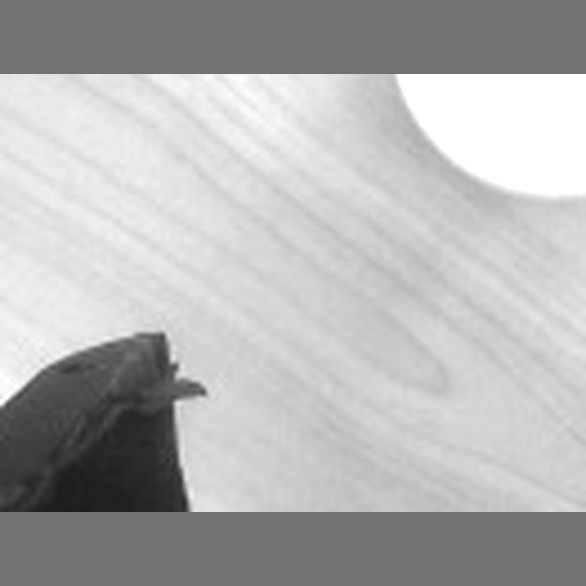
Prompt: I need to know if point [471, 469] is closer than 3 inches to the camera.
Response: Nope

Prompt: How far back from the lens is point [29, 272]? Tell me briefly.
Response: The distance between the lens and point [29, 272] is 7.2 inches.

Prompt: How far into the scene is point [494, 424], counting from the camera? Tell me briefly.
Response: Seen from the camera, point [494, 424] lies at a depth of 7.0 inches.

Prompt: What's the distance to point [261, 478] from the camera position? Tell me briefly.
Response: Point [261, 478] is at a depth of 7.4 inches.

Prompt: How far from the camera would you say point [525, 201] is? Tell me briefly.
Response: Relative to the camera, point [525, 201] sits at a depth of 6.7 inches.

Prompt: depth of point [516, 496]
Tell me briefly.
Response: Point [516, 496] is at a depth of 7.1 inches.

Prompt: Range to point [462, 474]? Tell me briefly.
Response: Seen from the camera, point [462, 474] lies at a depth of 7.2 inches.

